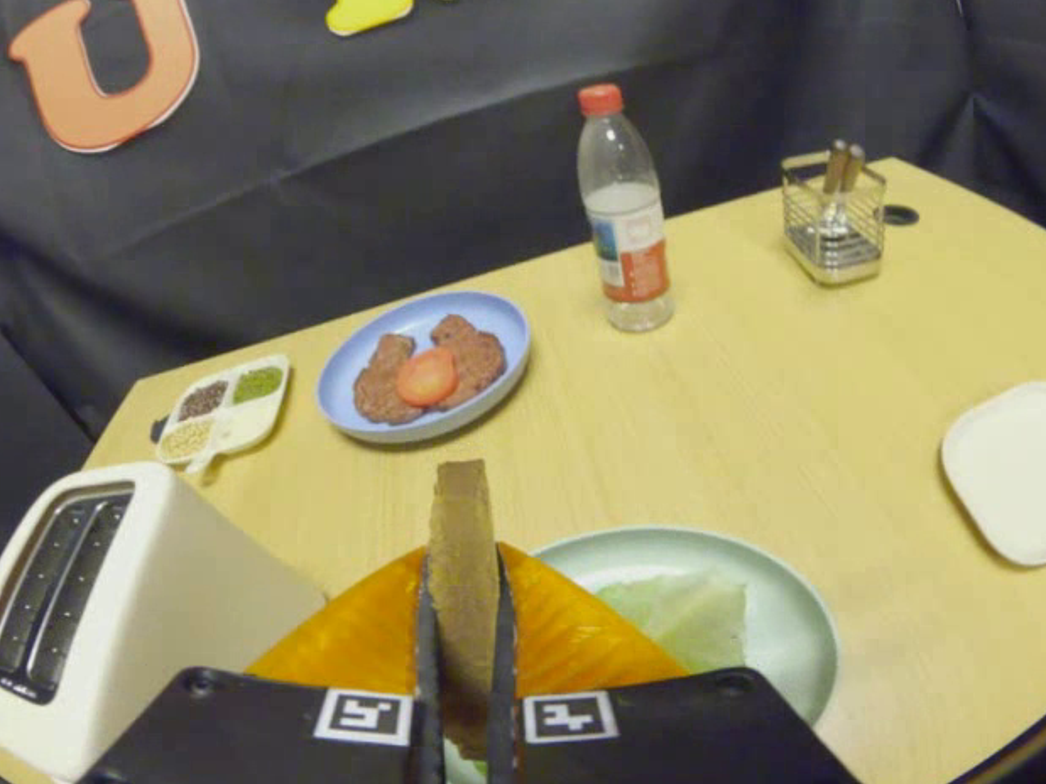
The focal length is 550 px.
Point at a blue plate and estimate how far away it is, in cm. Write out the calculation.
Pixel: (494, 315)
Edge pixels: (324, 416), (526, 321)
Apparent span = sqrt((526 - 324)**2 + (416 - 321)**2) = 223 px
Real span ~ 21.2 cm
Depth = focal length * real span / apparent span = 550 * 21.2 / 223 = 52.3 cm
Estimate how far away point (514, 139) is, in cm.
70.8
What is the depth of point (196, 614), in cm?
17.2
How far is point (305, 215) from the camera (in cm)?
72.7
